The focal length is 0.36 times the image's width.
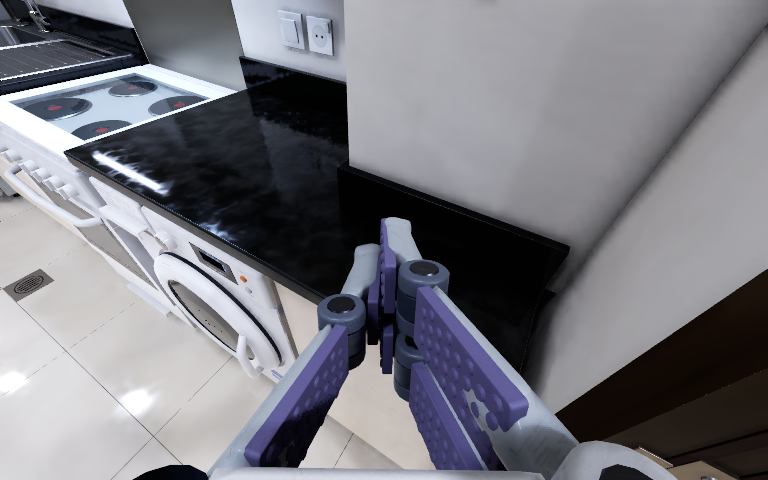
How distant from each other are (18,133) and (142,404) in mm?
976

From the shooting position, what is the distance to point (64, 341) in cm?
129.6

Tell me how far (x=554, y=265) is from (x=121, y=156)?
0.945m

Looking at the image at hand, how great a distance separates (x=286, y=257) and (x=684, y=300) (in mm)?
482

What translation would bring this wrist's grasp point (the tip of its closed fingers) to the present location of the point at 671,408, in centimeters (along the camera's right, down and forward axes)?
(13.2, 6.0, 0.7)

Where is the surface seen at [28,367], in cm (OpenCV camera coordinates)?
(-143.9, 51.6, 121.3)

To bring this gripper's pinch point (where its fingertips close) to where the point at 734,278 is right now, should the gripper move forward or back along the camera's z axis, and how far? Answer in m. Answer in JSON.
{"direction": "forward", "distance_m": 0.031}

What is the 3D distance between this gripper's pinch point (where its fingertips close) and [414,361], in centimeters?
4.5

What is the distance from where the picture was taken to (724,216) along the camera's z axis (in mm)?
189

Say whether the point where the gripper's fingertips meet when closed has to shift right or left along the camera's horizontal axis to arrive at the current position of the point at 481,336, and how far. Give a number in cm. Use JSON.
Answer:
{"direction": "right", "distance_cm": 2.1}

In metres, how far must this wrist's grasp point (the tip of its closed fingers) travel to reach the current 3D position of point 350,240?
0.426

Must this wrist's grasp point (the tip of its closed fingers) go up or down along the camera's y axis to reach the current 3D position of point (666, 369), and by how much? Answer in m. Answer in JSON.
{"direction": "down", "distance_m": 0.049}

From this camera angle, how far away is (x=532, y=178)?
39.5 cm

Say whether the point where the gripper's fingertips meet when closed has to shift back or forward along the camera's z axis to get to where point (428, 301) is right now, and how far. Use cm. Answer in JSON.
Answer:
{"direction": "back", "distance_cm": 5.6}

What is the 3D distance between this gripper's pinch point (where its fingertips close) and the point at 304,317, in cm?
53.6

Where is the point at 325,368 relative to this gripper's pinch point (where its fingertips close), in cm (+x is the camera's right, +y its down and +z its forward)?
(-1.3, 1.5, -5.6)

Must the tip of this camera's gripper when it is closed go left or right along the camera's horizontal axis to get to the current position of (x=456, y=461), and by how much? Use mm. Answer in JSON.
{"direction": "right", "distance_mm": 17}

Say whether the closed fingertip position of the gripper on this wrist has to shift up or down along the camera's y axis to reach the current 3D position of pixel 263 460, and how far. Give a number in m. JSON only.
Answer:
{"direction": "down", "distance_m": 0.023}

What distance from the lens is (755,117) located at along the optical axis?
200 mm

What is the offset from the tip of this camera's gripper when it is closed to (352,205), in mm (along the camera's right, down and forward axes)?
(-60, -83, 453)
